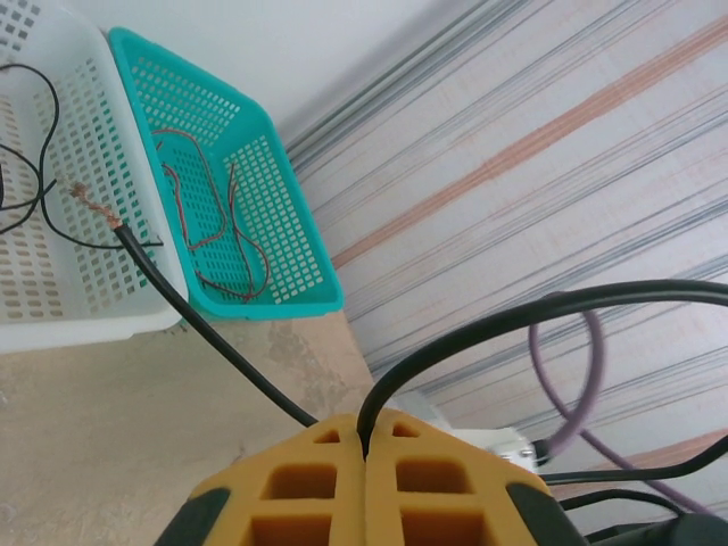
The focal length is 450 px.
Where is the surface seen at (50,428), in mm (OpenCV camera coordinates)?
(-240, 123, 340)

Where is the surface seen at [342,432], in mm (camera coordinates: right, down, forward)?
(-3, 30, 82)

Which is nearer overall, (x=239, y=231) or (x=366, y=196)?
(x=239, y=231)

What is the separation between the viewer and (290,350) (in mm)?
633

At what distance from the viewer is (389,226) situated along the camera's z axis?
854 millimetres

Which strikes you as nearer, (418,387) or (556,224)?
(556,224)

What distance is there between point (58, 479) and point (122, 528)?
6.4 cm

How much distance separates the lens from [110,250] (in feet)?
1.295

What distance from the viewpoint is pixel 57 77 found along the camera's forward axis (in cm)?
44.4

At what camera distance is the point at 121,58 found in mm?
455

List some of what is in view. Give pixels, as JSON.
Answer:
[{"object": "black cable", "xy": [216, 341]}]

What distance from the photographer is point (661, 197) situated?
66.2 cm

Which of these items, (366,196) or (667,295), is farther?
(366,196)

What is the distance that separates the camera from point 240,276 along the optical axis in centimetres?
61.1

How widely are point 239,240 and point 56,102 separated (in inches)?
10.74

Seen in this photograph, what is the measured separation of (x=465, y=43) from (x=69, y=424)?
0.809m

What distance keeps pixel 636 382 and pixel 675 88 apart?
447 mm

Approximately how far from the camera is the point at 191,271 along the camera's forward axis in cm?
39.4
